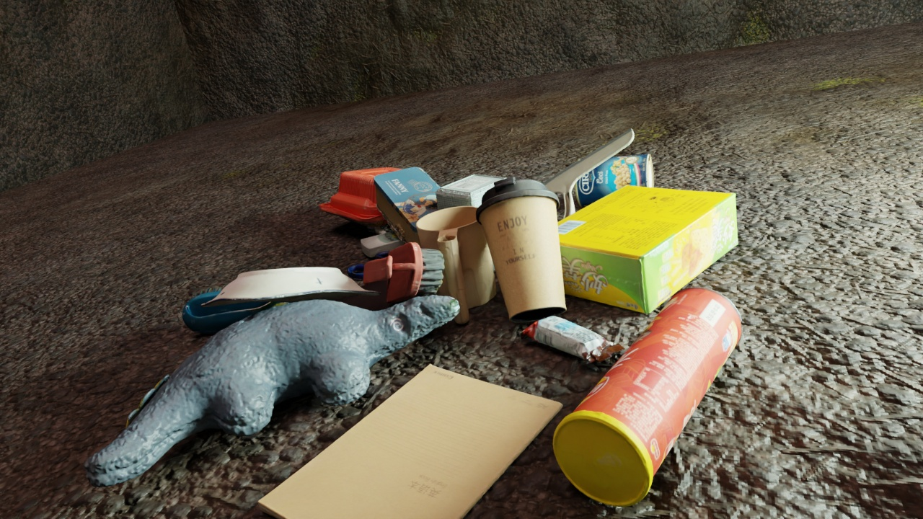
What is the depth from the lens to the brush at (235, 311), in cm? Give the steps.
Edge pixels: (202, 334), (272, 301)
Physical size parallel to the image plane: about 9.7 cm
Size in the image = sqrt((272 - 202)^2 + (334 - 301)^2) = 77 px
Focal length: about 660 px
Distance = focal length * physical size / size in the image = 660 * 9.7 / 77 = 83.1 cm
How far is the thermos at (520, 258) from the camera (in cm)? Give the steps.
Edge pixels: (513, 177), (523, 321)
Physical size parallel to the image plane: about 15.6 cm
Size in the image = sqrt((523 - 513)^2 + (321 - 177)^2) = 144 px
Distance = focal length * physical size / size in the image = 660 * 15.6 / 144 = 71.5 cm
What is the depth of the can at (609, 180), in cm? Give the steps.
Edge pixels: (574, 189), (653, 166)
Physical size parallel to the image plane: about 12.6 cm
Size in the image = sqrt((653 - 574)^2 + (189 - 166)^2) = 82 px
Distance = focal length * physical size / size in the image = 660 * 12.6 / 82 = 101.4 cm
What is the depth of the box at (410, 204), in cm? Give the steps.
Edge pixels: (407, 167), (406, 242)
Physical size parallel to the image plane: about 11.3 cm
Size in the image = sqrt((407 - 406)^2 + (242 - 167)^2) = 75 px
Distance = focal length * physical size / size in the image = 660 * 11.3 / 75 = 99.4 cm
